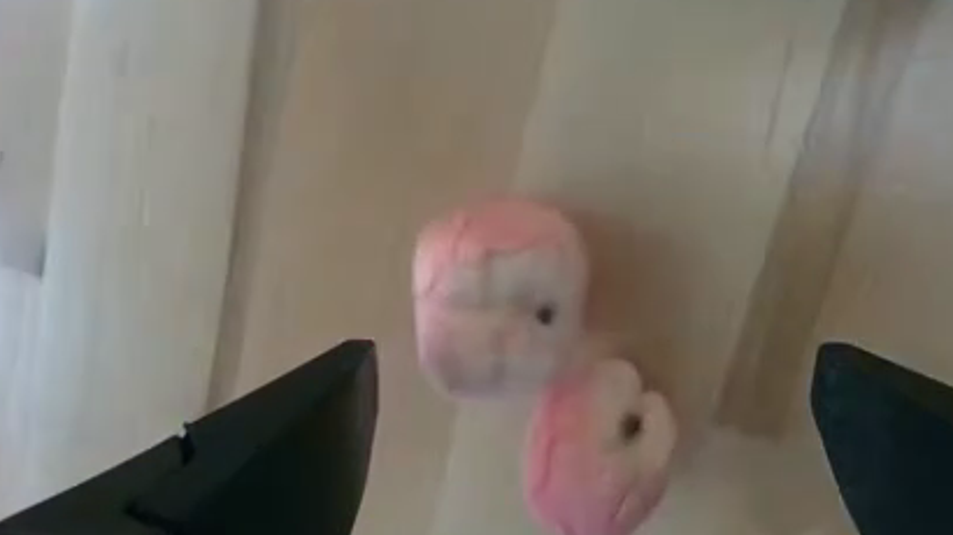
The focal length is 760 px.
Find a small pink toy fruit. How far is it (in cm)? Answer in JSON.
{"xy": [603, 431], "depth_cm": 12.8}
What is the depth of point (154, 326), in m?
0.16
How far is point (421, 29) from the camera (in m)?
0.14
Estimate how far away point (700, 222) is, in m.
0.14
